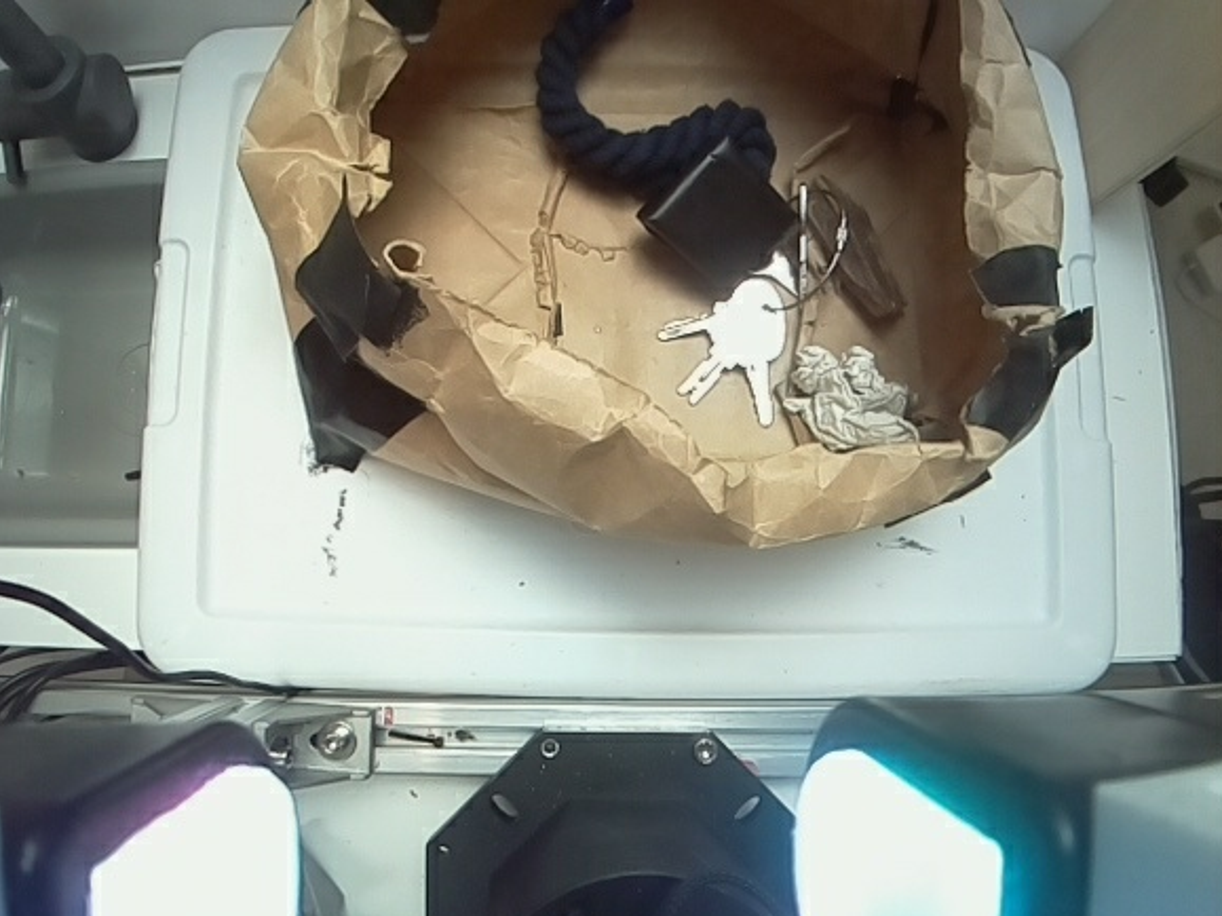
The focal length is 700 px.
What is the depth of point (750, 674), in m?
0.28
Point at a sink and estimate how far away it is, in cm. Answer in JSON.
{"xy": [11, 359], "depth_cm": 30.3}
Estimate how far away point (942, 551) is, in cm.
28.9
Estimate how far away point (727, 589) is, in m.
0.29
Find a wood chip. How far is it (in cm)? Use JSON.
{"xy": [857, 252], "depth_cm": 28.8}
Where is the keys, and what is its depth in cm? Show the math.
Position in the image: (737, 347)
Edge pixels: (667, 325), (783, 343)
Span in the image = √((783 − 667)² + (343 − 325)²) = 117 px
Real span ≈ 5.0 cm
Depth = focal length × real span ÷ span in the image = 700 × 5.0 ÷ 117 = 29.9 cm
